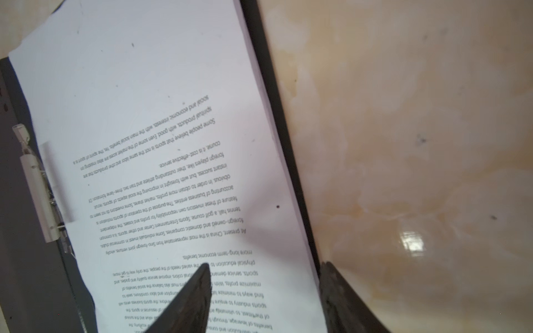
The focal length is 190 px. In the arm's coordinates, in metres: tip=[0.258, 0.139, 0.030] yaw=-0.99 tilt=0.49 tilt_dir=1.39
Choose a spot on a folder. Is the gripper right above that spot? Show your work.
Folder: pixel (262, 57)
Spot straight below the gripper: (273, 255)
Error right in the picture ≈ -0.007 m
Error up in the picture ≈ 0.103 m
Picture right, in the arm's axes = (cos(yaw), sin(yaw)) = (cos(-0.99), sin(-0.99)) = (0.549, -0.836)
Picture up, in the arm's axes = (-sin(yaw), cos(yaw)) = (0.836, 0.549)
Move = error right × picture right + error up × picture up = -0.007 × (0.549, -0.836) + 0.103 × (0.836, 0.549) = (0.082, 0.062) m
New position = tip + move = (0.258, 0.139) + (0.082, 0.062) = (0.340, 0.201) m
Length of the move = √(0.082² + 0.062²) = 0.103 m
Lined up (within 0.02 m)? 0.103 ≥ 0.02, so no
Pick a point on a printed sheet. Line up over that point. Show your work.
Printed sheet: pixel (144, 86)
Spot straight below the gripper: (273, 255)
Error right in the picture ≈ -0.088 m
Error up in the picture ≈ 0.095 m
Picture right, in the arm's axes = (cos(yaw), sin(yaw)) = (cos(-0.99), sin(-0.99)) = (0.549, -0.836)
Picture up, in the arm's axes = (-sin(yaw), cos(yaw)) = (0.836, 0.549)
Move = error right × picture right + error up × picture up = -0.088 × (0.549, -0.836) + 0.095 × (0.836, 0.549) = (0.031, 0.126) m
New position = tip + move = (0.258, 0.139) + (0.031, 0.126) = (0.289, 0.265) m
Length of the move = √(0.031² + 0.126²) = 0.130 m
Already lined up (within 0.02 m)? 0.130 ≥ 0.02, so no
